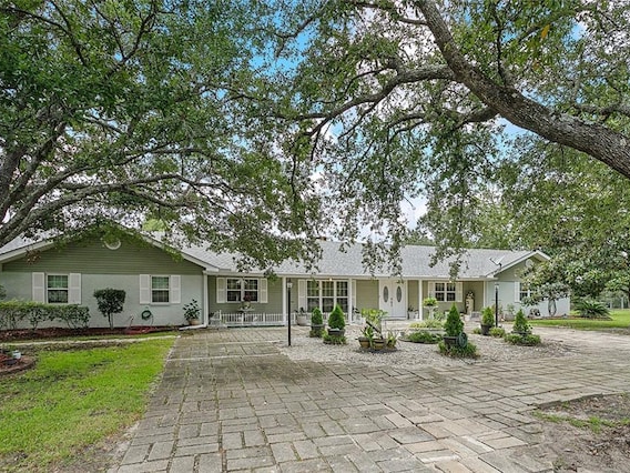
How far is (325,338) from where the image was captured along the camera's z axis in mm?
11300

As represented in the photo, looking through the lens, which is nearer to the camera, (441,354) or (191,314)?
(441,354)

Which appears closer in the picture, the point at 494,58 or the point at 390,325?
the point at 494,58

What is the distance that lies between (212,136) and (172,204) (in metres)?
3.99

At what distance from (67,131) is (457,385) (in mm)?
9462

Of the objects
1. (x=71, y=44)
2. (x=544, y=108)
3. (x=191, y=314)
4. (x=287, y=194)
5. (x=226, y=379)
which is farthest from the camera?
(x=191, y=314)

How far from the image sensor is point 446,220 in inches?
340

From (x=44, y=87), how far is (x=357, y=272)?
1442 cm

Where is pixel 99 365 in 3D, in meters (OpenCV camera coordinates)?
(-4.47, 2.68, 8.12)

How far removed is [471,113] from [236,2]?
4.00 meters

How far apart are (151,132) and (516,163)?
22.0 ft

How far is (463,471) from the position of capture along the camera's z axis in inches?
130

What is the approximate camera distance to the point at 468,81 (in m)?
4.57

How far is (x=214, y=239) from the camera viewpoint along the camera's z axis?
1018 centimetres

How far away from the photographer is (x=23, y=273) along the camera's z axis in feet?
44.7

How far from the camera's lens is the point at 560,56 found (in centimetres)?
566

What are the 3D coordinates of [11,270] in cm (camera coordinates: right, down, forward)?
(-1041, 116, 1354)

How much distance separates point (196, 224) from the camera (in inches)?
408

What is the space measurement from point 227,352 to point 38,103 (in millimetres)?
6928

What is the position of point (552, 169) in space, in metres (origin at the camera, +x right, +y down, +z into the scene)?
(4.60, -1.30, 7.31)

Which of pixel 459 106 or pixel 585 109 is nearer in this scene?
pixel 585 109

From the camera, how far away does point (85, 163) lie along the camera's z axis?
6689mm

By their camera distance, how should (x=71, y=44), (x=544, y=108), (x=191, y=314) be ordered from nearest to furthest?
(x=544, y=108), (x=71, y=44), (x=191, y=314)
